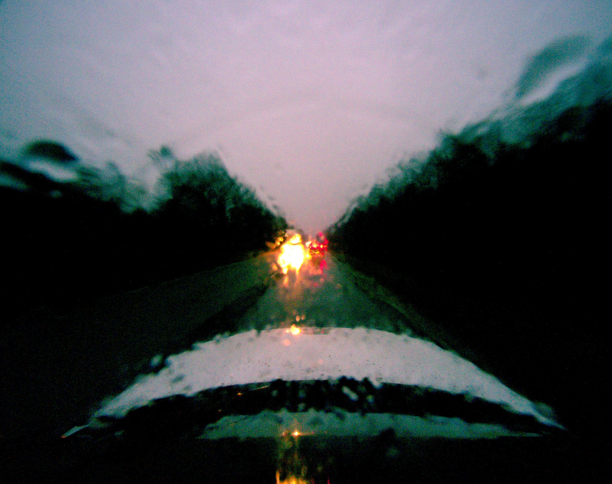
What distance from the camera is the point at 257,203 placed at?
3677 centimetres

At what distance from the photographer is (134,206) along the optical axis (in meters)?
13.2

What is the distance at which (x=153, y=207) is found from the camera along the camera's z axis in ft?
53.7

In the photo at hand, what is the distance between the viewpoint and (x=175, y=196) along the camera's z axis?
59.5ft

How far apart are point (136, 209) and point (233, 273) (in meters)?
7.30

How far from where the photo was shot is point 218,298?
6.30m

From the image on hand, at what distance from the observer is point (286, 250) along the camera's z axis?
4093 centimetres

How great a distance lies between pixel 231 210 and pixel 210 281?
22159mm

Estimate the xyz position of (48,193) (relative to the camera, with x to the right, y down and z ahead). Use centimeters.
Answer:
(-1007, -178, 880)

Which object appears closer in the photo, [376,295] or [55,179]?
[376,295]

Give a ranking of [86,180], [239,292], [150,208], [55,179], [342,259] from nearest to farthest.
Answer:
[239,292], [55,179], [86,180], [150,208], [342,259]

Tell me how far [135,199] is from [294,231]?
1178 inches

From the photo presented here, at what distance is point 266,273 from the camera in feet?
36.9

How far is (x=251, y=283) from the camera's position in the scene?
870 cm

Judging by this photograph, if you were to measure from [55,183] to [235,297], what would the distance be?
9.22 metres

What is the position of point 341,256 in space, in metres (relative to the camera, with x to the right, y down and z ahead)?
(3.11, 1.53, 22.83)

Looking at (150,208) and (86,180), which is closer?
(86,180)

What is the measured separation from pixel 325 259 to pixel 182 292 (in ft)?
56.0

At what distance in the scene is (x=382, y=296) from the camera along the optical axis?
21.4 feet

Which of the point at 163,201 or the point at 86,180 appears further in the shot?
the point at 163,201

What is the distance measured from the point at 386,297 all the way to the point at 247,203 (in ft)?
111

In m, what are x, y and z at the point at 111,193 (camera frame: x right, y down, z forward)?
(-10.32, -2.41, 11.89)

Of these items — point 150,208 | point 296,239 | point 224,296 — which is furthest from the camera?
point 296,239
